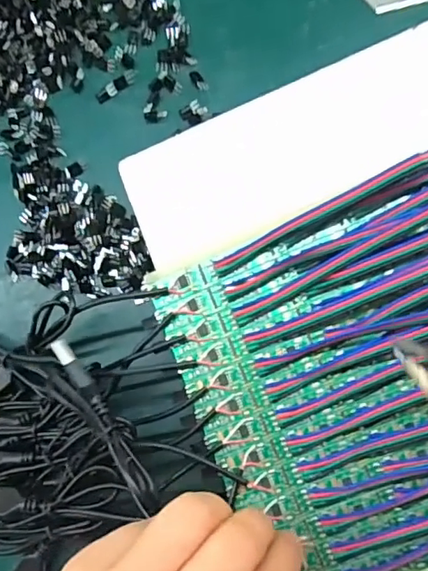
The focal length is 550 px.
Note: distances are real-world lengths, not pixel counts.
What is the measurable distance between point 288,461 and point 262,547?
56 mm

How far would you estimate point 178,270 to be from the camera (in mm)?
254

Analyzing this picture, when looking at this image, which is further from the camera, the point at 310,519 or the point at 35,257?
the point at 35,257

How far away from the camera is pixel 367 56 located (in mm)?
261

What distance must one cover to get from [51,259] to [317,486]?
0.581 ft

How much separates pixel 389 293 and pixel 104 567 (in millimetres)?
157

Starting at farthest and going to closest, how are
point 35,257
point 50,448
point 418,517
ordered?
1. point 35,257
2. point 50,448
3. point 418,517

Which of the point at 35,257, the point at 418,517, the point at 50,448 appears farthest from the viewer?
the point at 35,257

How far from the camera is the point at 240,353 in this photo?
0.803 feet

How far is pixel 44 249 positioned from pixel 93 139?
2.62 inches

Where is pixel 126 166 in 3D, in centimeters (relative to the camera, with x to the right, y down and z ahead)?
(-4.2, -5.5, 26.4)

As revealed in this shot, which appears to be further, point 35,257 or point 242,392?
point 35,257

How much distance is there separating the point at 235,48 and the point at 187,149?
83 mm

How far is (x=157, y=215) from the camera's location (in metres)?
0.26

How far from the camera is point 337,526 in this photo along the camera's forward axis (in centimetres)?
22.7

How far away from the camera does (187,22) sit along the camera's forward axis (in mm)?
312

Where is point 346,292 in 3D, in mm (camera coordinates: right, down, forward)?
(58, 4, 243)

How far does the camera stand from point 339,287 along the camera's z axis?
244mm

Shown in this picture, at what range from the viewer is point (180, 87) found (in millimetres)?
306

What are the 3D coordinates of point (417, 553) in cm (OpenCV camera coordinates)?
(8.4, 11.2, 22.2)

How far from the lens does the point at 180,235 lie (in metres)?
0.26

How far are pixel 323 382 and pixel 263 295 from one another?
0.152 ft

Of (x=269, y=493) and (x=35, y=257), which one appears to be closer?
(x=269, y=493)
